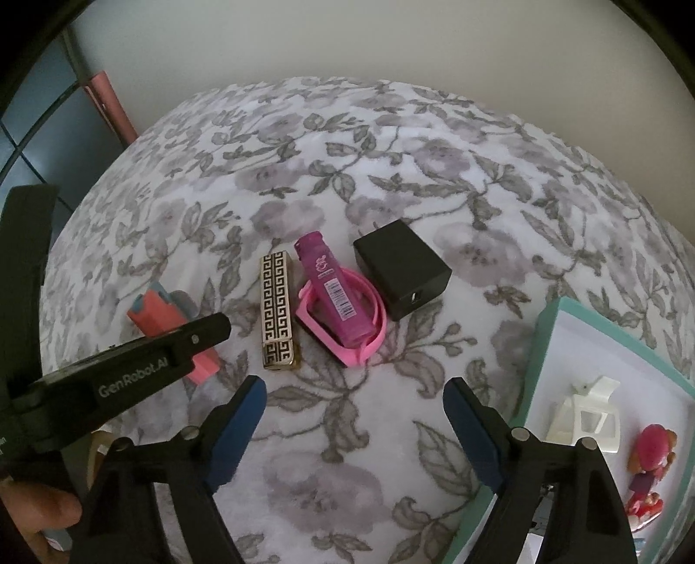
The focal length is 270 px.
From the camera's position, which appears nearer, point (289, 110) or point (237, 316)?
point (237, 316)

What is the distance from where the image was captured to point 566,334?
0.146 meters

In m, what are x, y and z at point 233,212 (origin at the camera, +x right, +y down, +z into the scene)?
(-0.112, -0.088, 0.224)

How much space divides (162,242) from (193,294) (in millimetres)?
96

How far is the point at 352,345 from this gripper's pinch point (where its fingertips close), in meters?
0.022

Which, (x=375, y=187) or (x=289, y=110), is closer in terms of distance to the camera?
(x=375, y=187)

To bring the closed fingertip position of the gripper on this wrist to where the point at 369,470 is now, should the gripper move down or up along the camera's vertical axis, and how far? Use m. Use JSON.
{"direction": "down", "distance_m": 0.060}

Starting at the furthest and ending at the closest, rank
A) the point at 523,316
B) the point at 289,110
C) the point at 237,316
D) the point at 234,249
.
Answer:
1. the point at 289,110
2. the point at 234,249
3. the point at 237,316
4. the point at 523,316

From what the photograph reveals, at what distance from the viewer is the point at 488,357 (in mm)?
153

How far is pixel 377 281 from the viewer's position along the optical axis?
0.509ft

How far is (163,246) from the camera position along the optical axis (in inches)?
8.78

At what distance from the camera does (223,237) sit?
214 millimetres

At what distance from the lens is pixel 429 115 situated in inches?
10.40

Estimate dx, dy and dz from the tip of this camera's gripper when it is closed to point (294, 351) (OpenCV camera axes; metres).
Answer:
(-0.036, -0.009, 0.028)

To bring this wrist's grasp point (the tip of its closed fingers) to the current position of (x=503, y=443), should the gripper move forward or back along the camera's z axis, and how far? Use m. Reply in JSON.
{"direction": "back", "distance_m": 0.066}

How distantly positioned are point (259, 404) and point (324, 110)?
0.361 meters

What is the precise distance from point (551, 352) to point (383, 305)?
12.3 centimetres

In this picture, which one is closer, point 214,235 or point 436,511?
point 436,511

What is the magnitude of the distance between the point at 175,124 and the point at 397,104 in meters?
0.471

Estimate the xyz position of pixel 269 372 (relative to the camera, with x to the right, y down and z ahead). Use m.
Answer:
(-0.054, 0.043, 0.164)

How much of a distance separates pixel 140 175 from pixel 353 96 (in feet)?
1.225

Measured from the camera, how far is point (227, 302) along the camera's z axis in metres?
0.188

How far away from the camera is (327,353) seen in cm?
16.5

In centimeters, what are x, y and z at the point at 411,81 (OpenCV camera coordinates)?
(9.6, -36.8, 31.5)

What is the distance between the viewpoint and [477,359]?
154 millimetres

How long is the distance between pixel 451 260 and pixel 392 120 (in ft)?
0.685

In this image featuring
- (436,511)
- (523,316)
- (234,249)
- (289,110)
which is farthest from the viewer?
(289,110)
